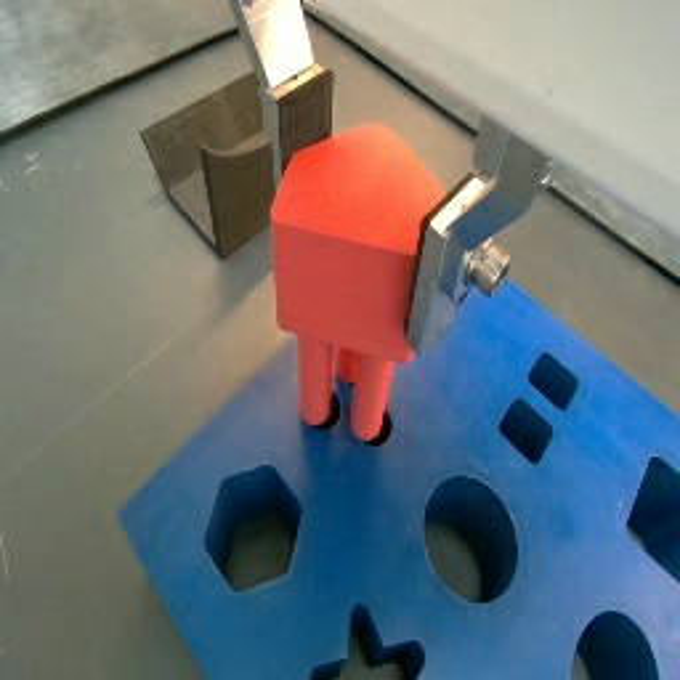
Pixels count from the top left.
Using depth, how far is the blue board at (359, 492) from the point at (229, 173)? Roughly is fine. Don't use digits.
Nineteen centimetres.

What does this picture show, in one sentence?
A metal gripper holds a red block with round pegs over a blue board that has holes of various shapes.

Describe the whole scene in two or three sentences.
Two metal gripper fingers hold a red piece whose round pegs point down at holes in a blue board. The board also has other cutouts, including a hexagon, an oval-looking hole and a pair of small four-sided holes. It rests on a grey surface, with a dark, open-sided bracket-like object behind the gripper.

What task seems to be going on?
Inserting a pegged piece into matching holes

